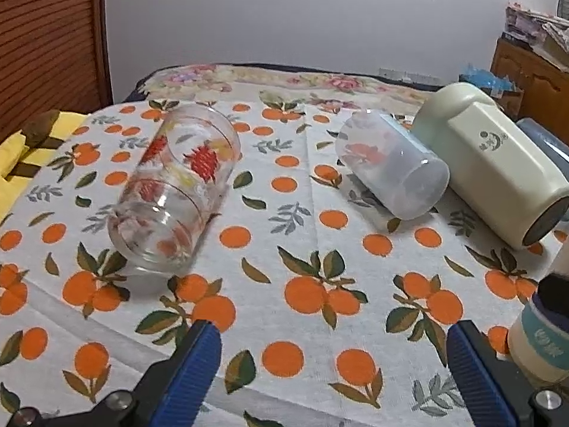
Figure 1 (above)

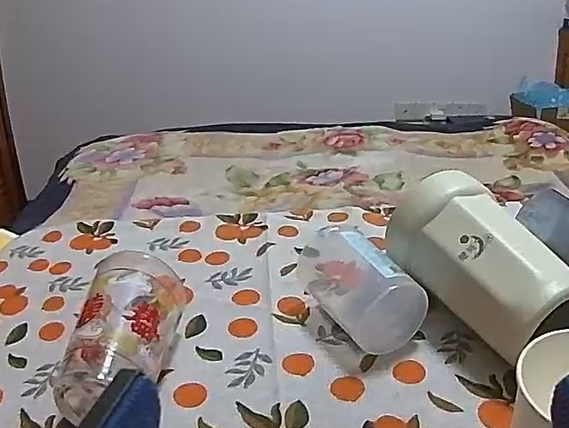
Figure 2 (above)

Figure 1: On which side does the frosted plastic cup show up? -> Right
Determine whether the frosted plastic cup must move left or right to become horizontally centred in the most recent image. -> Left
